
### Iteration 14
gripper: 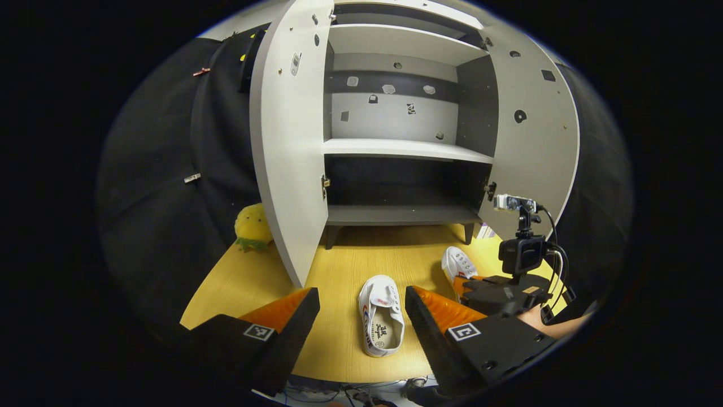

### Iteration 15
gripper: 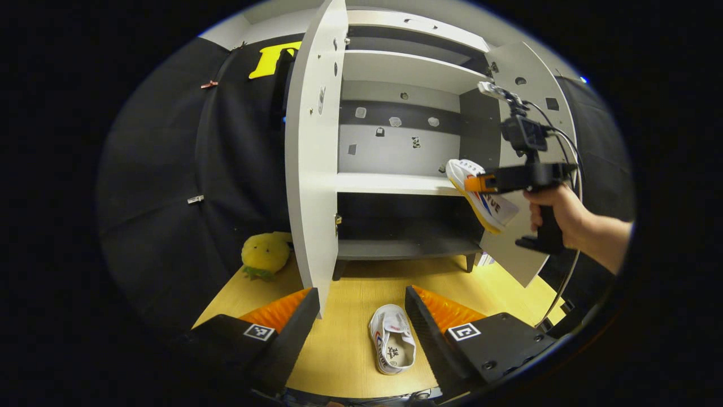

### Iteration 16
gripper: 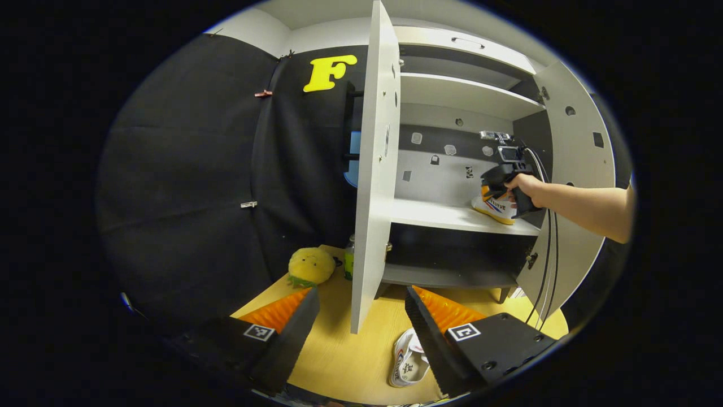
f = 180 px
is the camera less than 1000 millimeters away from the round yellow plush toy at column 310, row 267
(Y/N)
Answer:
Y
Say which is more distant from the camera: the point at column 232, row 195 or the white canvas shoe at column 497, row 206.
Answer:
the point at column 232, row 195
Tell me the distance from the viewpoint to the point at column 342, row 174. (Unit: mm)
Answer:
around 815 millimeters
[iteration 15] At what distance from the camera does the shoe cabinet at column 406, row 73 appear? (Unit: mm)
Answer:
around 453 millimeters
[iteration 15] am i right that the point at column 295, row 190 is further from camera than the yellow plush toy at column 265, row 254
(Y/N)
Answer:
N
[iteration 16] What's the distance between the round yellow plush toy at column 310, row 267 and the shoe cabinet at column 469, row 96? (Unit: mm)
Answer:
around 826 millimeters
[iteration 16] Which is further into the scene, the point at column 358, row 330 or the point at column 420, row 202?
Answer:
the point at column 420, row 202
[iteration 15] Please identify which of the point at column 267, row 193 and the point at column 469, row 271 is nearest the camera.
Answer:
the point at column 469, row 271
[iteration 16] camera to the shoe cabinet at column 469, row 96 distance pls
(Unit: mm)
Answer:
around 405 millimeters
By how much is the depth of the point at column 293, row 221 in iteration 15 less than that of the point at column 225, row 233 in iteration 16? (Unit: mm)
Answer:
494 millimeters
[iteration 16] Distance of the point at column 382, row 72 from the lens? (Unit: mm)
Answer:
around 159 millimeters
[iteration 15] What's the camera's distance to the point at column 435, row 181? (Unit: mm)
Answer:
around 513 millimeters
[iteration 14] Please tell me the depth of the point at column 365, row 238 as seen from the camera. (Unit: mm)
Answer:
around 563 millimeters
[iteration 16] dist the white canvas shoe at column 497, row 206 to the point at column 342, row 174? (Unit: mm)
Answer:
around 645 millimeters
